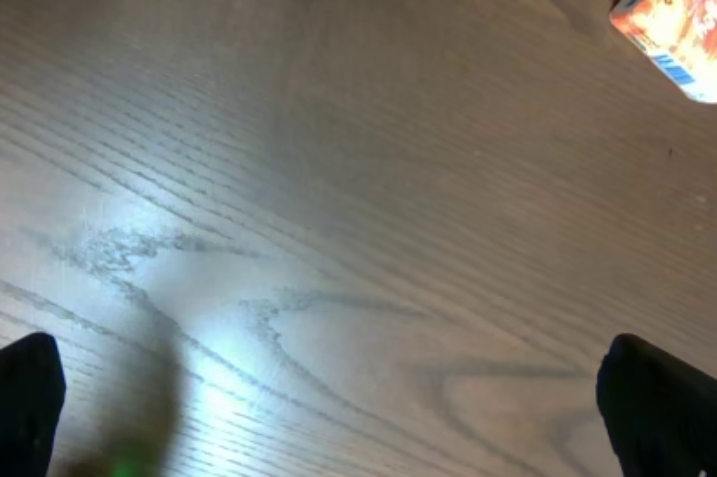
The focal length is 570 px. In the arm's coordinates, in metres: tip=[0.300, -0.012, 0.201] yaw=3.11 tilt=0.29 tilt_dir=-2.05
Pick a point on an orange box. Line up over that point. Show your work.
Orange box: pixel (697, 16)
Going straight down, the gripper lands at: (275, 154)
Offset right in the image ≈ 0.208 m
Offset up in the image ≈ 0.074 m
Image right, in the arm's axes = (cos(yaw), sin(yaw)) = (cos(3.11), sin(3.11)) = (-1.000, 0.032)
Image up, in the arm's axes = (-sin(yaw), cos(yaw)) = (-0.032, -1.000)
Move = offset right × image right + offset up × image up = 0.208 × (-1.000, 0.032) + 0.074 × (-0.032, -1.000) = (-0.210, -0.067) m
Target = tip + move = (0.300, -0.012) + (-0.210, -0.067) = (0.090, -0.079) m
Length of the move = √((-0.210)² + (-0.067)²) = 0.220 m
Lined up before moving (within 0.02 m)? 0.220 ≥ 0.02, so no
